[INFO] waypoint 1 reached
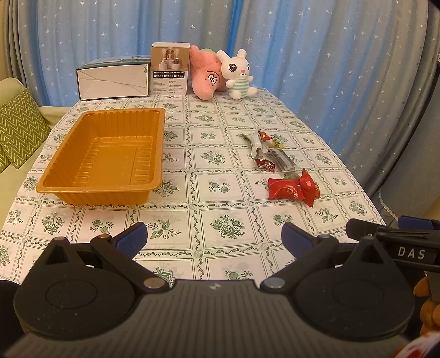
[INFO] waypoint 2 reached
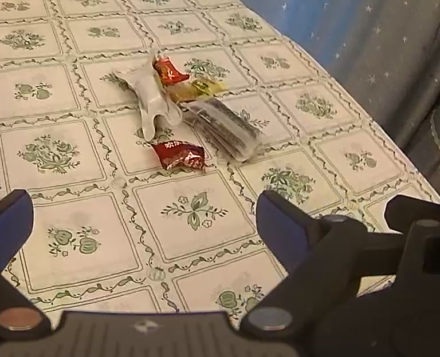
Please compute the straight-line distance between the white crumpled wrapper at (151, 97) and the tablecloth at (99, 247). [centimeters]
16.0 cm.
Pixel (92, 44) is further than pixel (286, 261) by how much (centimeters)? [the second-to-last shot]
51.7 cm.
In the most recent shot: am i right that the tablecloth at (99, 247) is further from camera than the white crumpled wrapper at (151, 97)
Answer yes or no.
No.
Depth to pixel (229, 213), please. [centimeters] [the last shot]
36.3 cm.
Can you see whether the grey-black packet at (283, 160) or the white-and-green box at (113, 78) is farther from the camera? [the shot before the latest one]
The white-and-green box.
